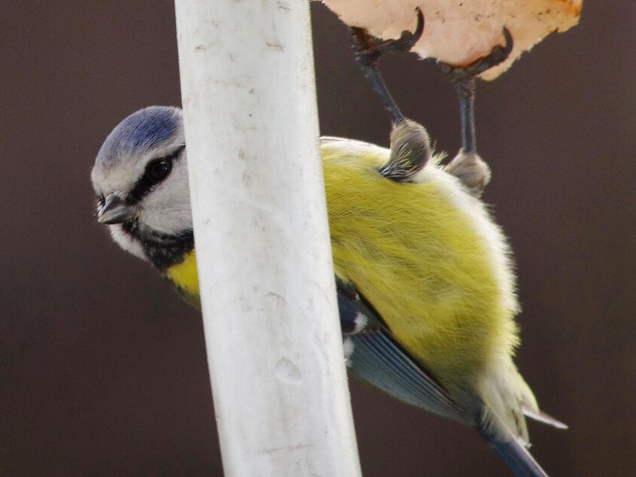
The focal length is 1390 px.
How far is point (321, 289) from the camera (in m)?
0.136
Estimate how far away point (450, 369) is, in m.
0.206
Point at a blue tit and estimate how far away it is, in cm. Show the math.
Position in the image: (379, 269)
Edges: (114, 132), (561, 424)
Size in pixels = √((561 - 114)² + (424 - 132)²) = 534 px
Physical size ≈ 7.7 cm
Distance from the camera = focal length × physical size / size in pixels = 1390 × 7.7 / 534 = 20.0 cm
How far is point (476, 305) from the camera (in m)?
0.203
